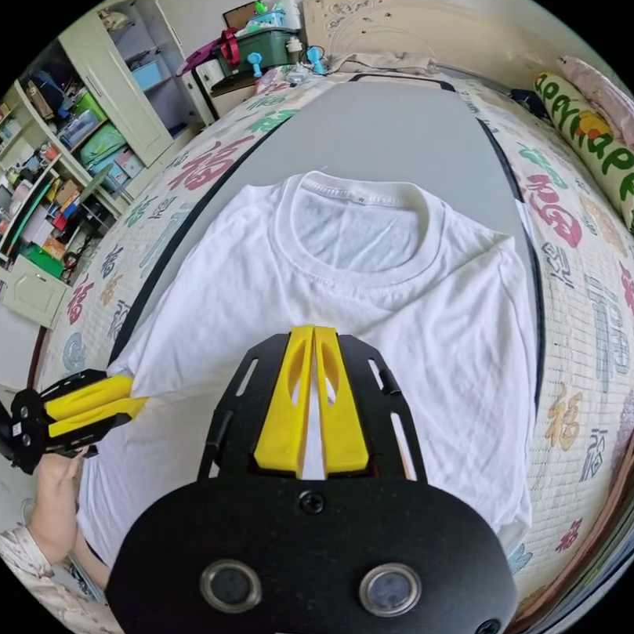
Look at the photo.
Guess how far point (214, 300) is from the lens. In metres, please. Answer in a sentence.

The estimated depth of point (214, 300) from the camera is 0.243 metres.

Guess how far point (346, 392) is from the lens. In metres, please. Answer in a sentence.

The estimated depth of point (346, 392) from the camera is 0.078 metres.

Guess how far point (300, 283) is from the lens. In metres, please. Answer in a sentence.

The estimated depth of point (300, 283) from the camera is 0.225 metres.

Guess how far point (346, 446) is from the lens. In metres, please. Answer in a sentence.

The estimated depth of point (346, 446) from the camera is 0.060 metres.

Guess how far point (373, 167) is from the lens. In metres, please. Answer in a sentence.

The estimated depth of point (373, 167) from the camera is 0.294 metres.

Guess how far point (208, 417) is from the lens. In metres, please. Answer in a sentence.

The estimated depth of point (208, 417) from the camera is 0.192 metres.

